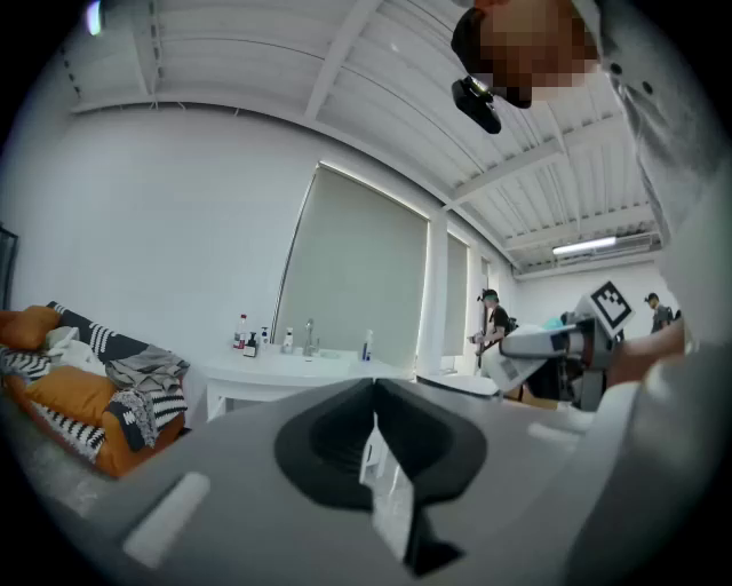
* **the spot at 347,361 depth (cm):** 112.2
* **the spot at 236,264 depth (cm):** 96.4
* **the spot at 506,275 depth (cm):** 302.0
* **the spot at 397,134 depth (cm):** 133.4
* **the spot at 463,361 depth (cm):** 231.4
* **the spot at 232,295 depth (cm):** 94.4
